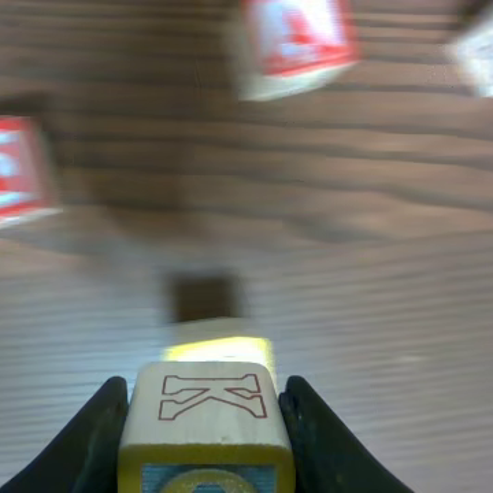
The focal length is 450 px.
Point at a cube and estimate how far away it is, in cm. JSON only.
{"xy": [291, 34], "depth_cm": 14.5}
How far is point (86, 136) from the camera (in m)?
0.169
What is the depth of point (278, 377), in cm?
18.4
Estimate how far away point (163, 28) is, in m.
0.170
